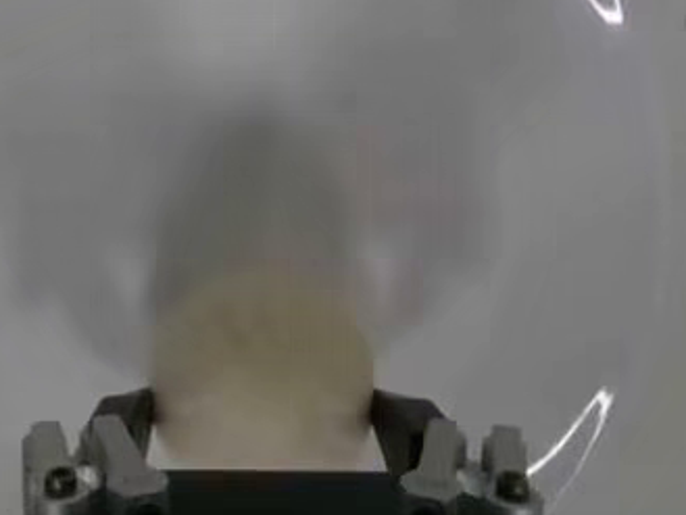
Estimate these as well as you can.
Query: Can you tell me whether the point at (99, 374) or the point at (472, 315) is closer to the camera?
Result: point at (99, 374)
Query: Distance of the point at (351, 297) from camera < 0.4 meters? Write 1 for yes and 0 for no.
Result: 1
Query: Give me the depth of the point at (503, 15). [metres] No need to be exact. Leave out the unit.
Result: 0.26
Query: Now determine: the point at (26, 405) or the point at (534, 99), which is farther from the camera?
Result: point at (534, 99)
